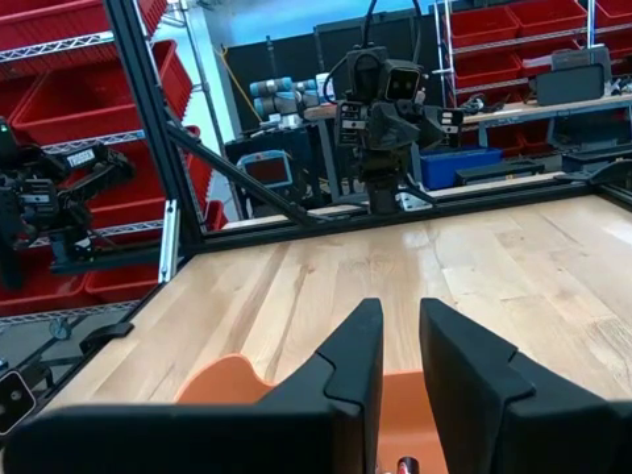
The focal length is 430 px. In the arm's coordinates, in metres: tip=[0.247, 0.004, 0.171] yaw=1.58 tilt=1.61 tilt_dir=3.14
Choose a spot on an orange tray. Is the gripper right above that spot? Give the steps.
Orange tray: pixel (408, 425)
Going straight down, the gripper lands: below the picture
Gap right in the picture ≈ -0.004 m
Gap up in the picture ≈ 0.145 m
Picture right, in the arm's axes = (cos(yaw), sin(yaw)) = (cos(1.58), sin(1.58)) = (-0.009, 1.000)
Picture up, in the arm's axes = (-sin(yaw), cos(yaw)) = (-1.000, -0.009)
Move = gap right × picture right + gap up × picture up = -0.004 × (-0.009, 1.000) + 0.145 × (-1.000, -0.009) = (-0.145, -0.005) m
Goal = tip + move = (0.247, 0.004) + (-0.145, -0.005) = (0.102, -0.001) m
Length of the move = √((-0.145)² + (-0.005)²) = 0.145 m
Lined up (within 0.02 m)? 0.145 ≥ 0.02, so no
